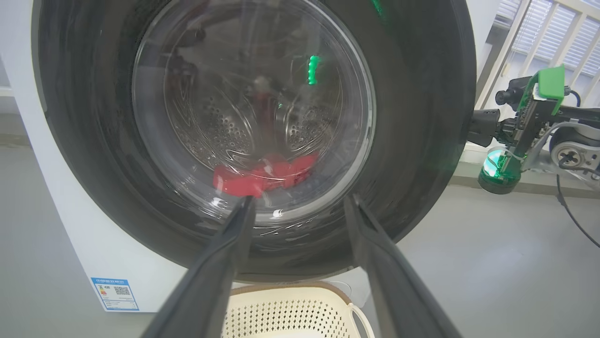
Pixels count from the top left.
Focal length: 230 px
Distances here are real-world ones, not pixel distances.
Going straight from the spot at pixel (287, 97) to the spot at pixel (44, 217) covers 0.90 meters.
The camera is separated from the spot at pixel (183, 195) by 0.34 meters.
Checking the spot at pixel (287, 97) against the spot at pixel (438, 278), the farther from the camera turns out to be the spot at pixel (438, 278).
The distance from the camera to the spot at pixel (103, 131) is 0.28 meters.
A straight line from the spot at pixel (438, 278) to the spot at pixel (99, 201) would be 0.85 meters long.
